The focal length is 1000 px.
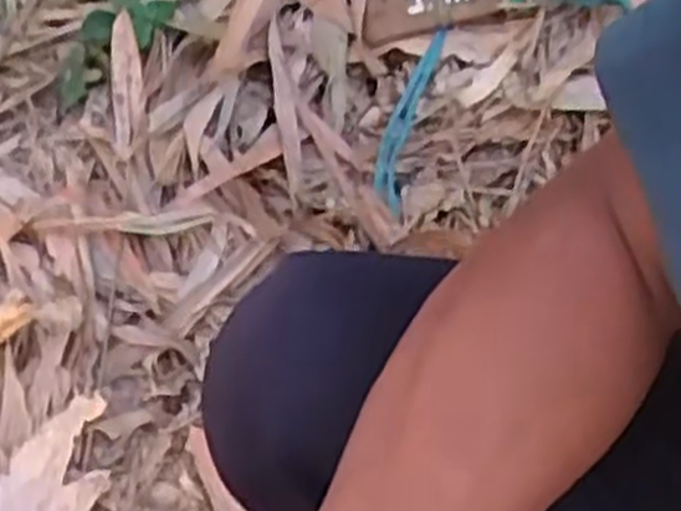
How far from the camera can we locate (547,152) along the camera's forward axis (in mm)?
827

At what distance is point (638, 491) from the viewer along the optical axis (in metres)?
0.428

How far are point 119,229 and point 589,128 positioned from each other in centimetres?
39.6

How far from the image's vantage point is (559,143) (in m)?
0.824

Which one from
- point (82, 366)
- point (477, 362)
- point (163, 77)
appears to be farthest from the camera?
point (163, 77)

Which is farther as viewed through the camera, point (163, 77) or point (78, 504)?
point (163, 77)

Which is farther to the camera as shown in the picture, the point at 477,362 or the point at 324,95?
the point at 324,95

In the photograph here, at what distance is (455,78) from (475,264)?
0.546 m

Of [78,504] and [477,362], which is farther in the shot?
[78,504]

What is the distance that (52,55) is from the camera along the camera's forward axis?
3.185ft

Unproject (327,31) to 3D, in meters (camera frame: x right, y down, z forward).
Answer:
(-0.011, -0.205, 0.927)

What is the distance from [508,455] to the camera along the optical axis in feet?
1.073

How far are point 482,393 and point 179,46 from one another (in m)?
0.667

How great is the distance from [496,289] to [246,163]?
0.527 metres

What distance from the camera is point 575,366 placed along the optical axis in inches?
13.35

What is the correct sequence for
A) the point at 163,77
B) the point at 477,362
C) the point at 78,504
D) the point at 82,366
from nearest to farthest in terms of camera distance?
the point at 477,362 → the point at 78,504 → the point at 82,366 → the point at 163,77

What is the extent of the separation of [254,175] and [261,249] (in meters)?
0.070

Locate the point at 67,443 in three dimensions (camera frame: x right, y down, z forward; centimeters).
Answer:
(-20.9, 14.4, 77.3)

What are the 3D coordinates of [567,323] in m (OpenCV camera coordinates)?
(0.078, 0.023, 0.339)

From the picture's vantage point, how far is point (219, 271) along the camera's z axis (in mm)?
829

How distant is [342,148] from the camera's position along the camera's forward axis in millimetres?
893

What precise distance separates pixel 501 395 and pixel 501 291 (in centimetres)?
4.0

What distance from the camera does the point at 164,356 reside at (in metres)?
0.821
